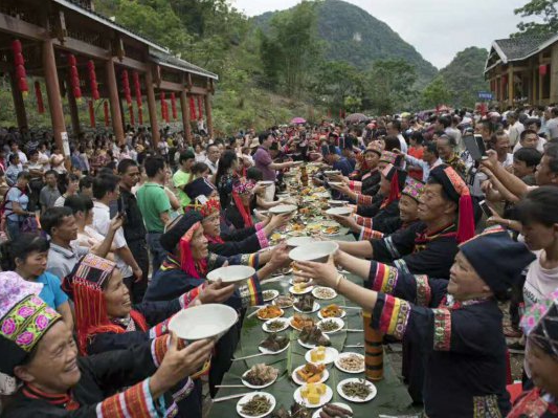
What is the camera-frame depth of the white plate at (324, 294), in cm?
430.5
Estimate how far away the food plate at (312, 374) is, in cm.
293.9
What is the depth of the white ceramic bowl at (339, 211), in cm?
443.0
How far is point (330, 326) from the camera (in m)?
3.643
